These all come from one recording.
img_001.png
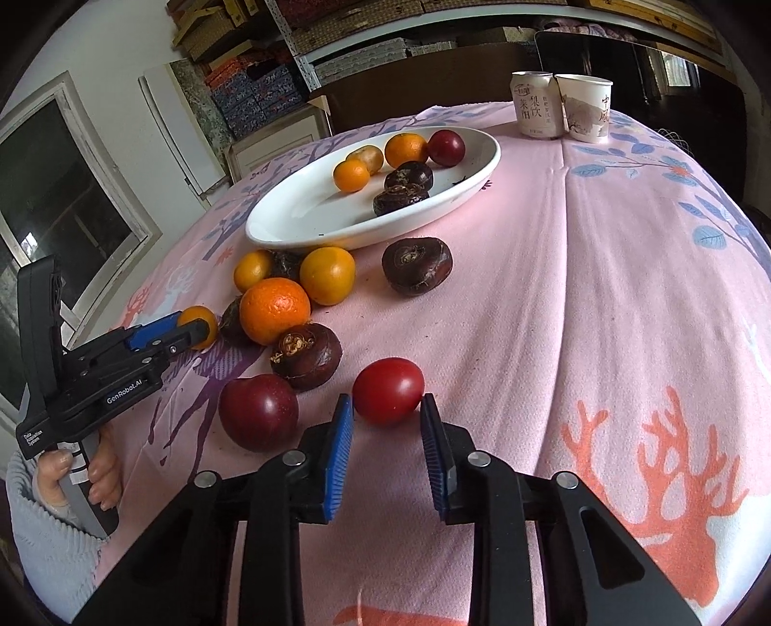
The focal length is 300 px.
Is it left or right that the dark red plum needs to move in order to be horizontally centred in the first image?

right

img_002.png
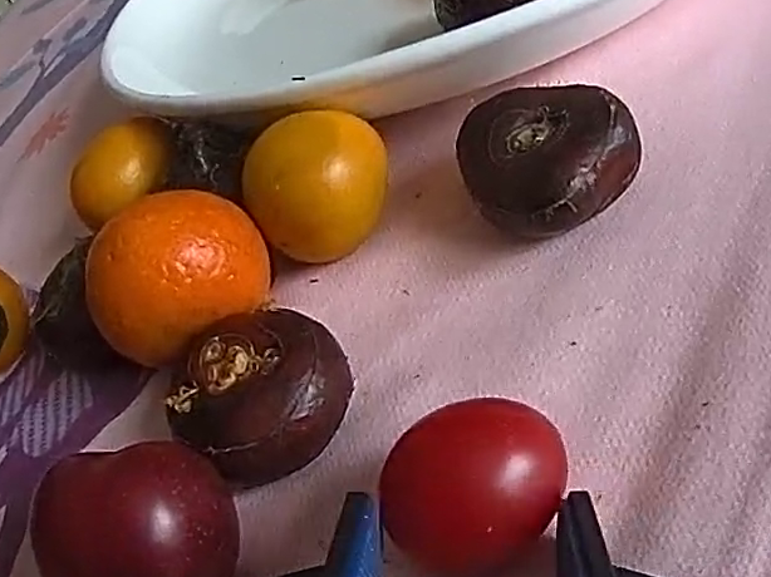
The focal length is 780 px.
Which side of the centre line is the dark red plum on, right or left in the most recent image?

left

